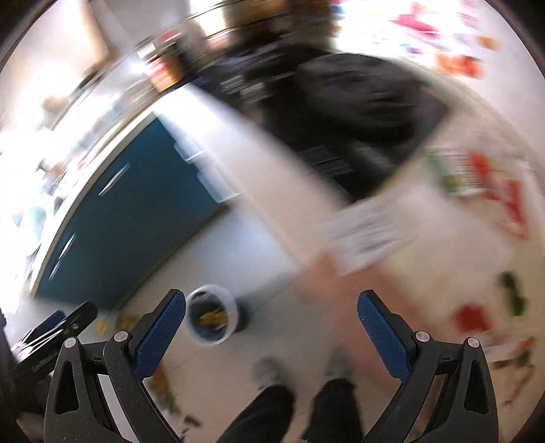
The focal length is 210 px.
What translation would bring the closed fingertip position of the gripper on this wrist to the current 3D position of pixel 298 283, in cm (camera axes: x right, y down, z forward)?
(11.6, 21.4, 83.9)

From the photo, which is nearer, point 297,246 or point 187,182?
point 297,246

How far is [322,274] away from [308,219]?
74mm

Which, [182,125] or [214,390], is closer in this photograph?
[182,125]

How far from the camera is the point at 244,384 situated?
83.6 cm

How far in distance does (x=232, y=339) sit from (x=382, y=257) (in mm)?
937

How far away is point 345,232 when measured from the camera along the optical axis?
25.5 cm

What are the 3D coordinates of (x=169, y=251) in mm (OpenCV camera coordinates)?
(-608, 132, 1145)

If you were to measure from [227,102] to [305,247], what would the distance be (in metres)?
0.40

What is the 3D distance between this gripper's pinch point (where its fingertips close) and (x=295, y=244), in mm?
141

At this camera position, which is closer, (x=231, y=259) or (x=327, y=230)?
(x=327, y=230)

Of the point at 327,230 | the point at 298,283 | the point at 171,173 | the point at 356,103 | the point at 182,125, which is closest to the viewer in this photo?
the point at 327,230

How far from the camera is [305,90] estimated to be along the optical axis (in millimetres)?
377

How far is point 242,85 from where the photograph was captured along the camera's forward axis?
0.45m

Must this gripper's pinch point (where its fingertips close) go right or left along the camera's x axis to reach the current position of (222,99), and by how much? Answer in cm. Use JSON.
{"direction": "left", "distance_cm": 12.6}

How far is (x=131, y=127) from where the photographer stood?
572mm

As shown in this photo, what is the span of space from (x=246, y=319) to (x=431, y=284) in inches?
35.58

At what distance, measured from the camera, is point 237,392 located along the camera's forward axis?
0.82 meters

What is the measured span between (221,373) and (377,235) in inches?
41.23

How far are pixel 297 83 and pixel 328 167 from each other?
0.853 ft

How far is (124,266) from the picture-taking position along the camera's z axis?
95.9 centimetres

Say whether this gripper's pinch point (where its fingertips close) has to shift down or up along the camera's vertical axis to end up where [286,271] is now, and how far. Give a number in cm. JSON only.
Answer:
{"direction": "down", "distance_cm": 16.3}

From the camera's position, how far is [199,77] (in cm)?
55.3

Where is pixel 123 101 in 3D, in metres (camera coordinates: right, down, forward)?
(-0.528, -0.452, 0.507)

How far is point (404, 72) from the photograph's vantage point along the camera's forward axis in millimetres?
294

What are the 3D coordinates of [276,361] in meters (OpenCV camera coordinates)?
(0.017, 0.611, 0.852)

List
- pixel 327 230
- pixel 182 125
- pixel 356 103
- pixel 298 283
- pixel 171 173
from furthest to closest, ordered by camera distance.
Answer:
pixel 298 283, pixel 171 173, pixel 182 125, pixel 356 103, pixel 327 230
